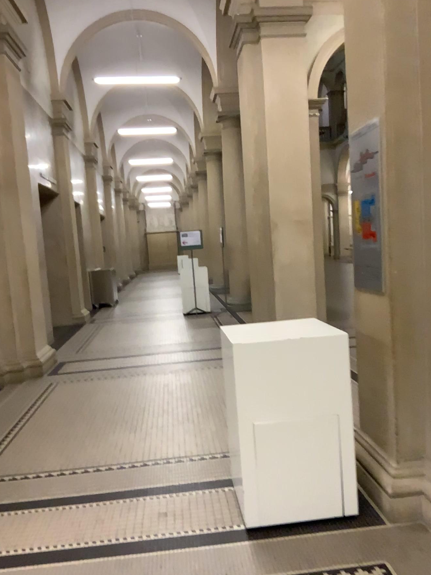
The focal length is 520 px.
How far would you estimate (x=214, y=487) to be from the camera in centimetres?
321

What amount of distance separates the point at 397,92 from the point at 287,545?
7.58 feet

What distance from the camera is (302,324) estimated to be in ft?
9.41

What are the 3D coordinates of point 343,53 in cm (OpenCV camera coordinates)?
(76, -139, 312)

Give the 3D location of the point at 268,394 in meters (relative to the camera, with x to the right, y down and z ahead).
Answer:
(0.27, 0.54, 2.63)

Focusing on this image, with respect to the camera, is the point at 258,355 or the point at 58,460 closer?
the point at 258,355

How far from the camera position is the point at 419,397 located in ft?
8.92

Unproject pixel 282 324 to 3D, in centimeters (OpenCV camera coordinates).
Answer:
(37, 20, 289)

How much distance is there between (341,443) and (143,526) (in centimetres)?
115

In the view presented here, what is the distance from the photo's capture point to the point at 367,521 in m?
2.72

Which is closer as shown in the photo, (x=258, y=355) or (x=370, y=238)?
(x=258, y=355)

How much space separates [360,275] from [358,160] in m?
0.64

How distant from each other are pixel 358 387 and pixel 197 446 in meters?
1.38

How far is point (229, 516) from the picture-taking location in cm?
285

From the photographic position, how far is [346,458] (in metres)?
2.72

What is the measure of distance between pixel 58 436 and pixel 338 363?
8.60 feet

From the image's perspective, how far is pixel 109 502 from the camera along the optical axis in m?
3.11

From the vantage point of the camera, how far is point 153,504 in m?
3.04

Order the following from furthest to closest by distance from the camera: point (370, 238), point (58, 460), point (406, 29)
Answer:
point (58, 460)
point (370, 238)
point (406, 29)

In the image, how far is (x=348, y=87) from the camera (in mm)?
3032

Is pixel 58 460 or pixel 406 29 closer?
pixel 406 29

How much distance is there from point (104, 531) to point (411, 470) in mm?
1675

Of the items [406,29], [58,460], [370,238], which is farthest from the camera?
[58,460]
